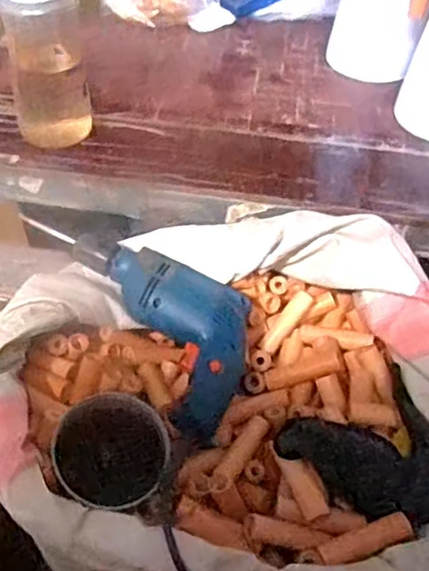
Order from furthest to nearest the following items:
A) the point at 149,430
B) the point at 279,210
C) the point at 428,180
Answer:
the point at 428,180 > the point at 279,210 > the point at 149,430

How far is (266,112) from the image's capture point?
33.50 inches

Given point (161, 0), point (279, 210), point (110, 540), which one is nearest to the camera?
point (110, 540)

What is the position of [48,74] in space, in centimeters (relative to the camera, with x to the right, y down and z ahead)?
(-19.8, -25.0, 72.5)

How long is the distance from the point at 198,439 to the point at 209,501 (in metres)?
0.058

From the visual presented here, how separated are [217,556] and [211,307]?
25.1 cm

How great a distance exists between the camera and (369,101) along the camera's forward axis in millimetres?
869

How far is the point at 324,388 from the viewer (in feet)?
2.074

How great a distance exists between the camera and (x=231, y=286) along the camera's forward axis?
0.677 metres

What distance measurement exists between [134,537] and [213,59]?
708 mm

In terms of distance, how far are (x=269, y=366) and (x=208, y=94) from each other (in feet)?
1.358

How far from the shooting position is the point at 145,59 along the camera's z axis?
2.967 ft

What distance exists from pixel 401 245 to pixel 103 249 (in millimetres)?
311

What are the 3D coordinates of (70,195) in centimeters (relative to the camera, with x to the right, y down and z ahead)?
(-17.7, -10.9, 74.0)

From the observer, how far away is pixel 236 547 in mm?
512

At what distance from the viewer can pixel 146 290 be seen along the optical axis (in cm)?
63.9

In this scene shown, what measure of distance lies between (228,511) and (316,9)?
84.1 centimetres

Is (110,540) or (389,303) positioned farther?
(389,303)

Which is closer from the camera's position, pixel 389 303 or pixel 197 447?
pixel 197 447

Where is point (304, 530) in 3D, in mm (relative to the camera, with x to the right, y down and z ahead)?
(77, 213, 528)

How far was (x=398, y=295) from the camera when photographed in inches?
25.19

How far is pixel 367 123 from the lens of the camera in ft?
2.798

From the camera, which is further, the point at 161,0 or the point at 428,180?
the point at 161,0
